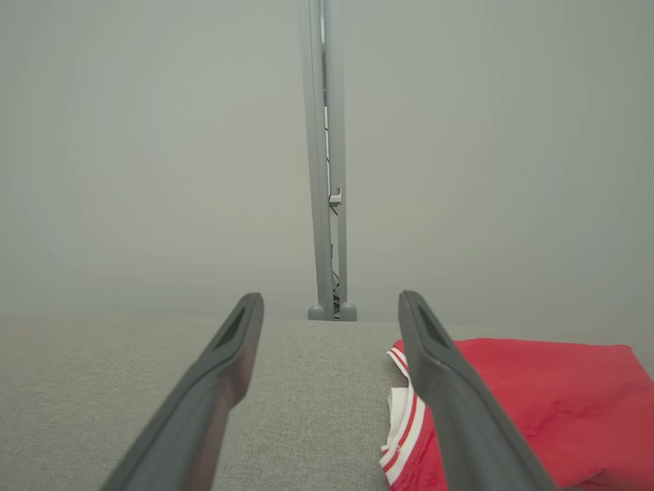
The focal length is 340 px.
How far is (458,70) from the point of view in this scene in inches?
23.29

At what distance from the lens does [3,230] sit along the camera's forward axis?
0.791 m

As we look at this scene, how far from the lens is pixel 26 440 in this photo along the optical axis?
0.273 m

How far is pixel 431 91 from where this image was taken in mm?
609

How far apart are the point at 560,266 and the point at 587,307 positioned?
11.8 centimetres

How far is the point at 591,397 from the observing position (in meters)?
0.257

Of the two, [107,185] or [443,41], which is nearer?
[443,41]

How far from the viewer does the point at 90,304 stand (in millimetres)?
829

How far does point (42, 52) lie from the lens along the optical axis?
63.2 centimetres

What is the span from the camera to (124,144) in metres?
0.691

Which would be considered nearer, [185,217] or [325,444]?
[325,444]

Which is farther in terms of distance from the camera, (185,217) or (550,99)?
(185,217)

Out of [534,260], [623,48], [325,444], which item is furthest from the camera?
[534,260]

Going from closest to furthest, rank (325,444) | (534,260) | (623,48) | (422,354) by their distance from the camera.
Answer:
(422,354)
(325,444)
(623,48)
(534,260)

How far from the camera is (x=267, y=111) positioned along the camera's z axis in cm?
65.0

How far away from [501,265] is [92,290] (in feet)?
3.124

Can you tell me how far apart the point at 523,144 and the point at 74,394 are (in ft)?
2.479

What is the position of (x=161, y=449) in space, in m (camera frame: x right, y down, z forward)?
(-0.030, 0.037, 0.060)

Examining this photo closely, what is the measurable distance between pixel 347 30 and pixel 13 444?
70.6 cm

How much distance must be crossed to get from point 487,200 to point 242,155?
495mm

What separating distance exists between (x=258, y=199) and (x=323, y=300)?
0.894ft

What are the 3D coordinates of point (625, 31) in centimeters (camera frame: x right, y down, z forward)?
(49.4, -35.4, 53.2)

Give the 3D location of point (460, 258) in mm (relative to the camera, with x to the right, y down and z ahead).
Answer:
(280, 28, 712)
